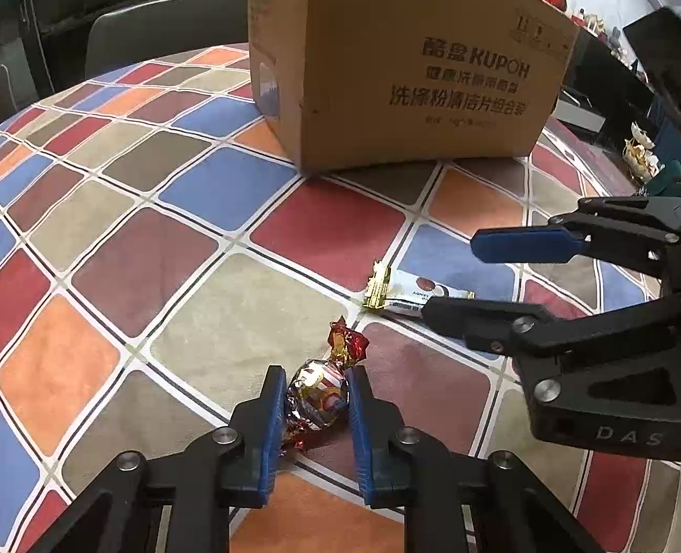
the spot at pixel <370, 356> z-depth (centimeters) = 13.7
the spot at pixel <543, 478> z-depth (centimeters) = 10.9
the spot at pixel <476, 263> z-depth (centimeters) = 17.7
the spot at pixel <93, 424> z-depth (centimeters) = 9.8
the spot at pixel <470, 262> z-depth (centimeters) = 17.7
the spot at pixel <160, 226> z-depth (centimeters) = 16.4
